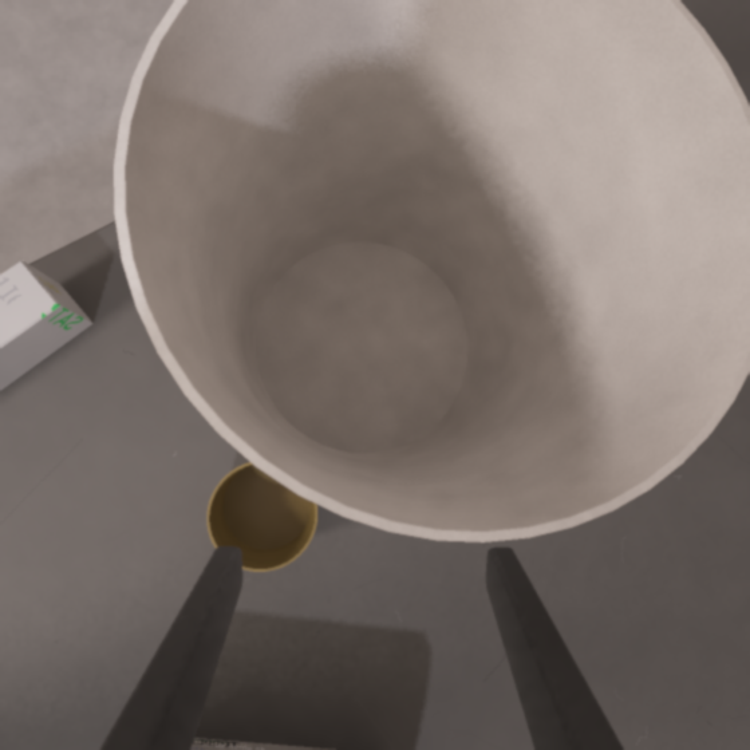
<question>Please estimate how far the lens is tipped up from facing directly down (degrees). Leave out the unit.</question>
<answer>11</answer>
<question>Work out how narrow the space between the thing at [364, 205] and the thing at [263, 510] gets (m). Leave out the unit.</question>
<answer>0.011</answer>
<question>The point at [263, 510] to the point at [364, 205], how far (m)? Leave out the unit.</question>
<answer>0.156</answer>
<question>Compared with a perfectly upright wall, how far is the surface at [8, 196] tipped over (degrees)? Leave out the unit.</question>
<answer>90</answer>
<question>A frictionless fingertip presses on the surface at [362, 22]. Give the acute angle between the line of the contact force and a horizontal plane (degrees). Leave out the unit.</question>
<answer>3</answer>
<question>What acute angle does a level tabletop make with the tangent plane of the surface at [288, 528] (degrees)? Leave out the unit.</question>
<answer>0</answer>
